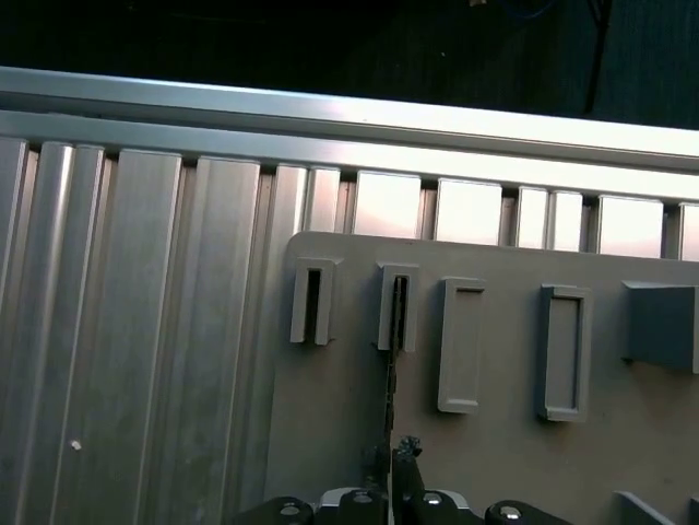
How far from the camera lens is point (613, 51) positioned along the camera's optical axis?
103.3 centimetres

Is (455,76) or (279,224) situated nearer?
(279,224)

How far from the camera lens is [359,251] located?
0.202 metres

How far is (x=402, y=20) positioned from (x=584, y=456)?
106.1 centimetres

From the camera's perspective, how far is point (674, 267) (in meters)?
0.204

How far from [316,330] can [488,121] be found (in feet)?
0.425

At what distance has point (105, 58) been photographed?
1.005 meters

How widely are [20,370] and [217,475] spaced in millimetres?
108

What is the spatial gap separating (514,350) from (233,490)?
0.148 m

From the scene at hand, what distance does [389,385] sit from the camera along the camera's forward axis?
0.180 m

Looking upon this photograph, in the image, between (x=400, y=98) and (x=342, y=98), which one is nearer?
(x=342, y=98)

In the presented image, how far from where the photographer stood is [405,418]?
20.0cm

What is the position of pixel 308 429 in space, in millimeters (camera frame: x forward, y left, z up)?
(200, 18, -74)

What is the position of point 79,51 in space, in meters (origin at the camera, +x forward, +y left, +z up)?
(1.005, 0.632, 0.508)

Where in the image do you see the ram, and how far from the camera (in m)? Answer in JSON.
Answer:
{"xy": [391, 377], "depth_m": 0.179}

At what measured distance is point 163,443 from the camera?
204mm

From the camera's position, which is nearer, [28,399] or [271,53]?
[28,399]

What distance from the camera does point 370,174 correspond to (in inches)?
8.23
